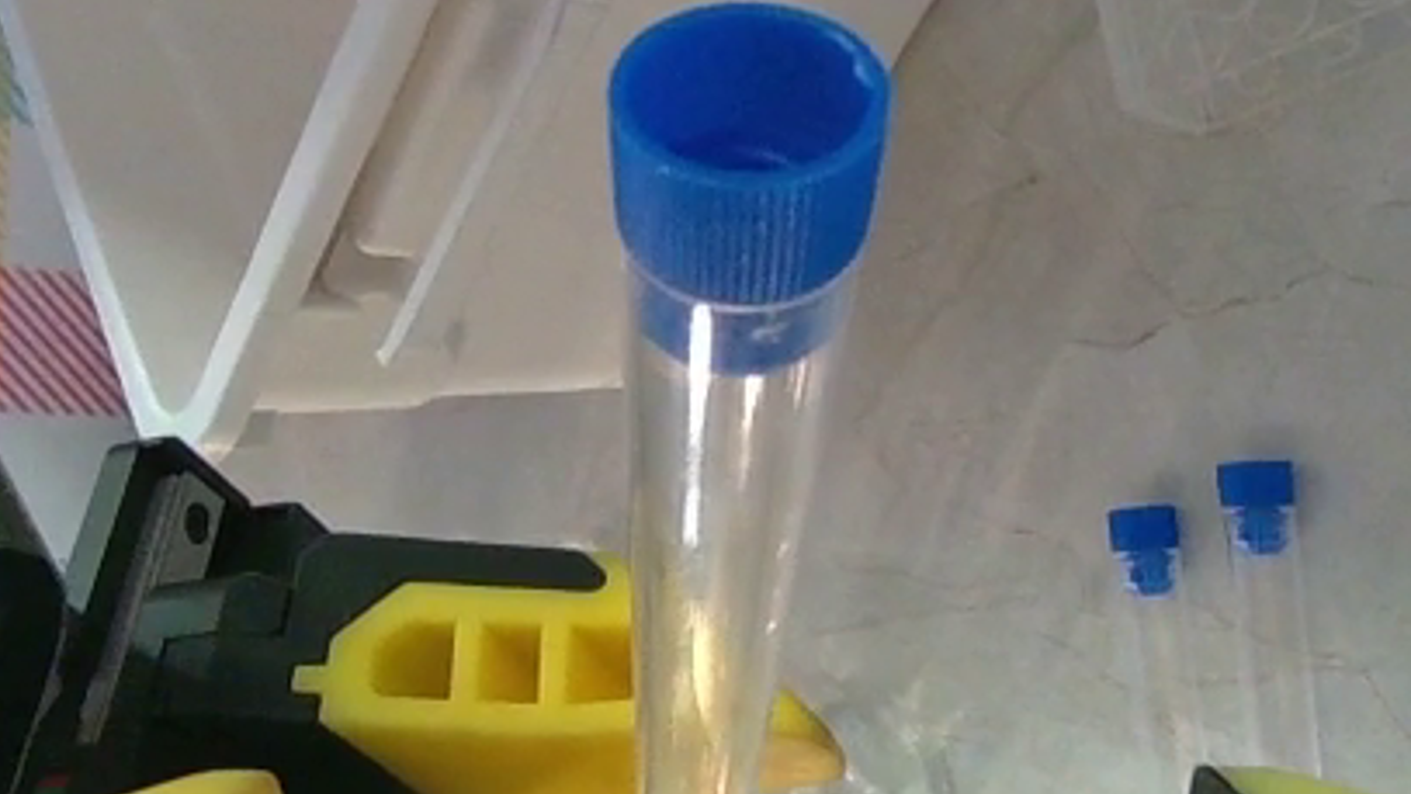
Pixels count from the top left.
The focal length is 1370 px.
viewer distance to the round blue cap @ x=750, y=112: 7.8 cm.
the round blue cap @ x=750, y=112 width, estimated: 1.4 cm.
